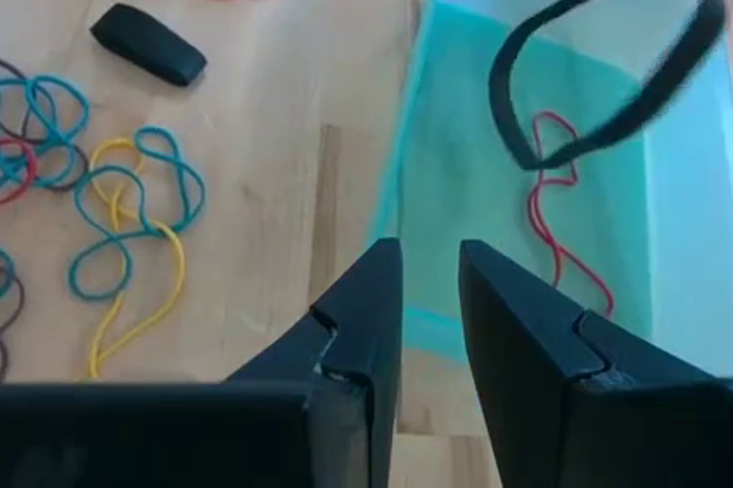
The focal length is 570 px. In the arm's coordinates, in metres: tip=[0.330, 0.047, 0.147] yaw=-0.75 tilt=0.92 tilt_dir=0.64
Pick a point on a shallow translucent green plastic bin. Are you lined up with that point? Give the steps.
Shallow translucent green plastic bin: at (652, 218)
Spot straight below the gripper: (329, 399)
Error right in the image ≈ 0.194 m
Error up in the image ≈ 0.113 m
Image right, in the arm's axes = (cos(yaw), sin(yaw)) = (cos(-0.75), sin(-0.75)) = (0.732, -0.682)
Image up, in the arm's axes = (-sin(yaw), cos(yaw)) = (0.682, 0.732)
Move = error right · image right + error up · image up = 0.194 · (0.732, -0.682) + 0.113 · (0.682, 0.732) = (0.219, -0.050) m
New position = tip + move = (0.330, 0.047) + (0.219, -0.050) = (0.549, -0.003) m
Distance to move = √(0.219² + (-0.050)²) = 0.225 m
Lined up (within 0.02 m)? 0.225 ≥ 0.02, so no
